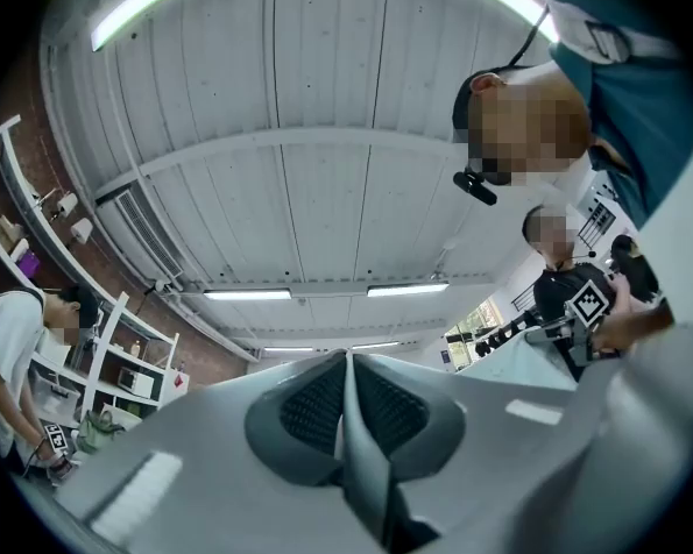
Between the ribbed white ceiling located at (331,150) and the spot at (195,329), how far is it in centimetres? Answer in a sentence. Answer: The distance of the spot at (195,329) from the ribbed white ceiling located at (331,150) is about 420 cm.
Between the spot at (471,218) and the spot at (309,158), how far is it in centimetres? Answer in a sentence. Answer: The distance of the spot at (309,158) from the spot at (471,218) is about 200 cm.
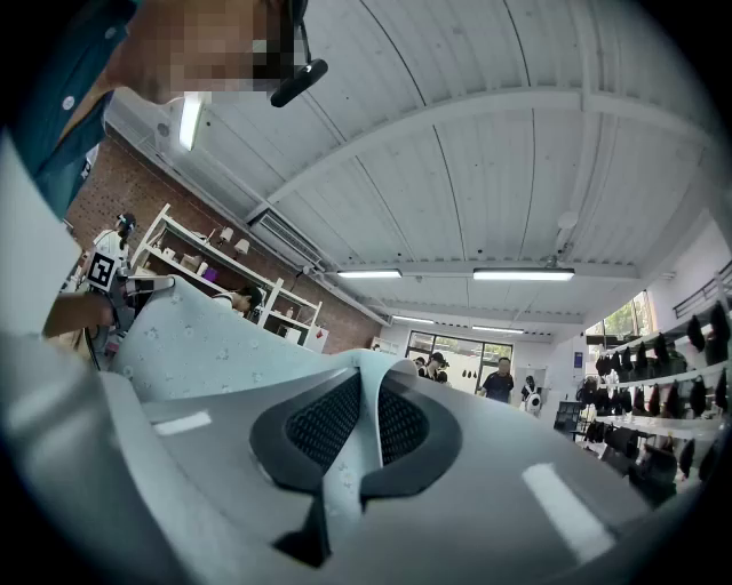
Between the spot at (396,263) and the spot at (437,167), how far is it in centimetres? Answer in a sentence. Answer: The distance of the spot at (437,167) from the spot at (396,263) is about 180 cm.
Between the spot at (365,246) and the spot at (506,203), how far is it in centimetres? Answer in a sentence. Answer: The distance of the spot at (506,203) from the spot at (365,246) is about 202 cm.
